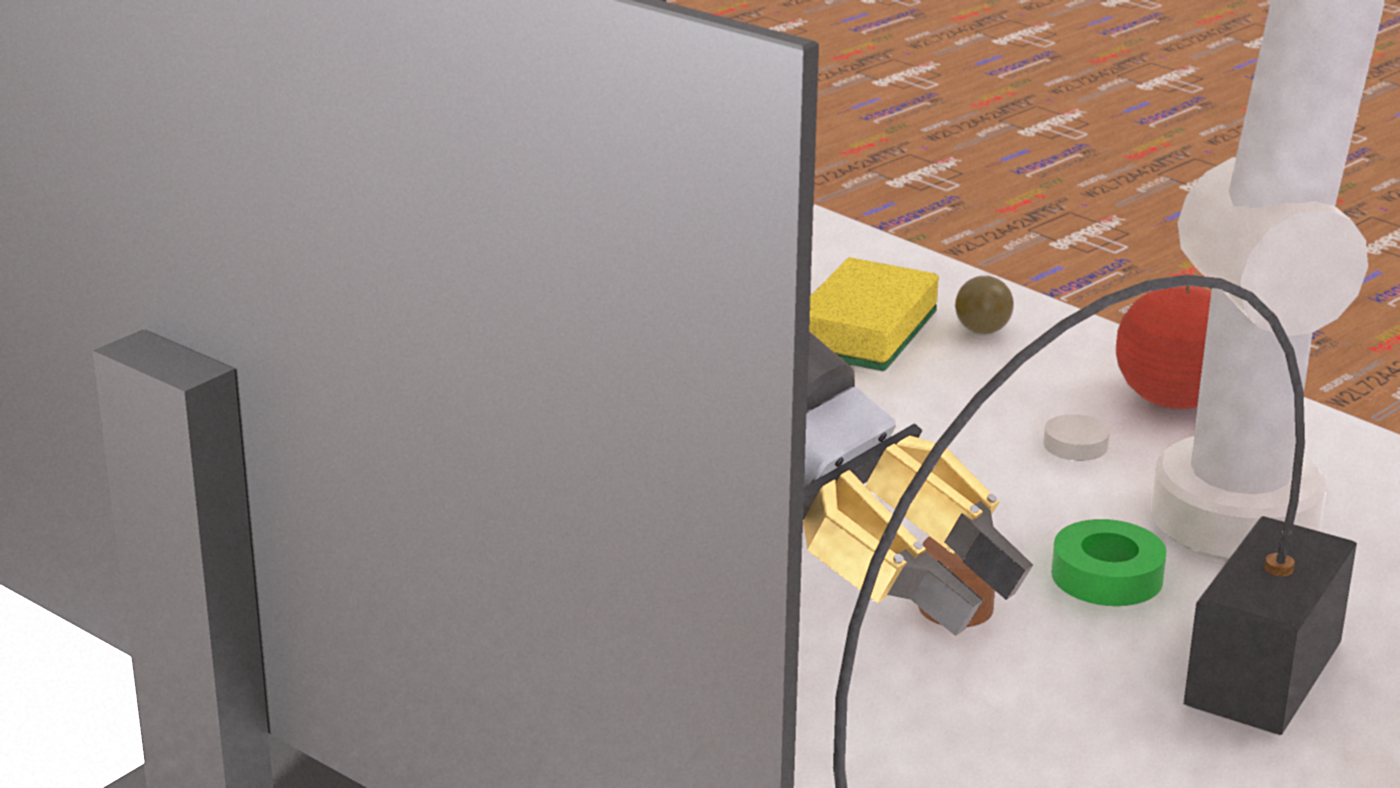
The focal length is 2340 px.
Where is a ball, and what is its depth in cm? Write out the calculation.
Pixel: (984, 304)
Opposite edges: (955, 304), (1013, 304)
Apparent size = 1013 − 955 = 58 px
Actual size ≈ 3.9 cm
Distance = focal length × actual size / apparent size = 2340 × 3.9 / 58 = 157.3 cm
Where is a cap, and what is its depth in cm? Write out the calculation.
Pixel: (1076, 437)
Opposite edges: (1044, 434), (1108, 440)
Apparent size = √((1108 − 1044)² + (440 − 434)²) = 64 px
Actual size ≈ 3.9 cm
Distance = focal length × actual size / apparent size = 2340 × 3.9 / 64 = 142.6 cm
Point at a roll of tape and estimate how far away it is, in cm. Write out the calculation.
Pixel: (1108, 562)
Opposite edges: (1052, 556), (1164, 568)
Apparent size = √((1164 − 1052)² + (568 − 556)²) = 113 px
Actual size ≈ 6.1 cm
Distance = focal length × actual size / apparent size = 2340 × 6.1 / 113 = 126.3 cm
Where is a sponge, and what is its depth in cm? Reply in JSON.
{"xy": [872, 310], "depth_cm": 154.8}
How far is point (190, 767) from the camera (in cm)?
99.1
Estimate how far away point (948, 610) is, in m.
1.030
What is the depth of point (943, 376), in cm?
152.7
